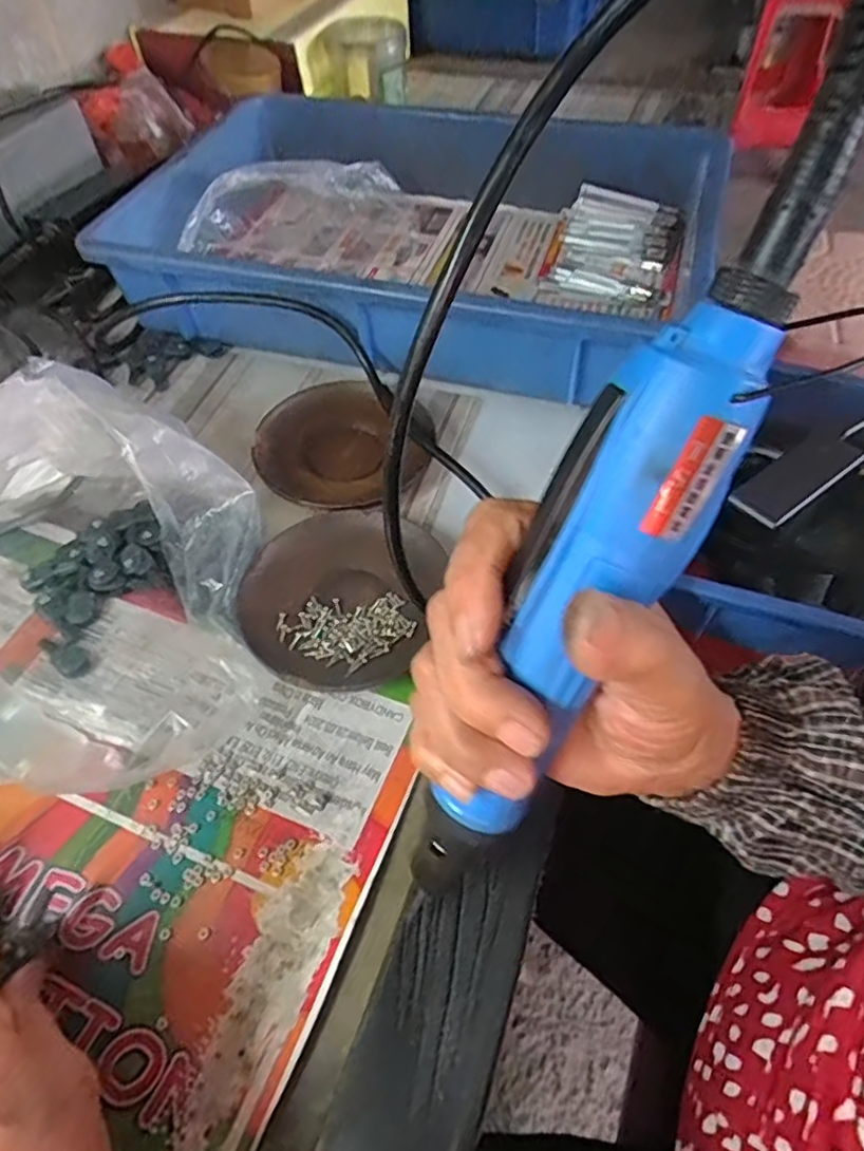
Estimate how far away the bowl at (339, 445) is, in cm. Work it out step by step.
Endpoints: (251, 456), (427, 456)
Real span ~ 11.7 cm
Span in pixels = 427 - 251 = 176 px
Focal length ~ 660 px
Distance from the camera = focal length * real span / span in pixels = 660 * 11.7 / 176 = 43.9 cm
